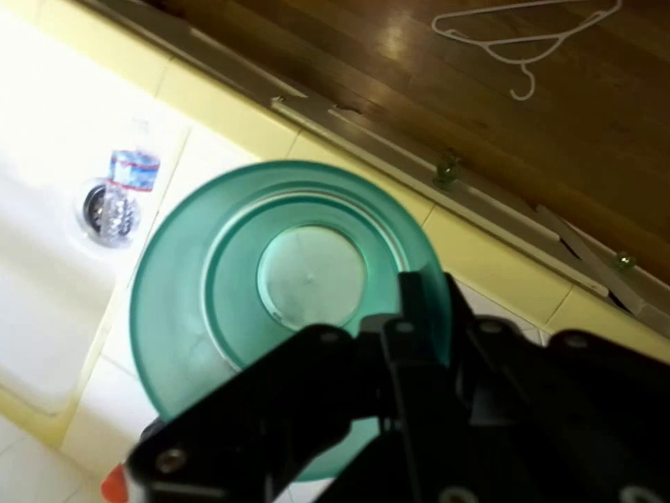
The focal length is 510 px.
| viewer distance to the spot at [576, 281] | 53.7 cm |
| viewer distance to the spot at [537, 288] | 50.2 cm |
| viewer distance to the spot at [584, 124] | 127.8 cm |
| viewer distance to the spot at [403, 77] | 133.7 cm |
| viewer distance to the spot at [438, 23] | 128.5 cm |
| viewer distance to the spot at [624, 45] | 121.3 cm |
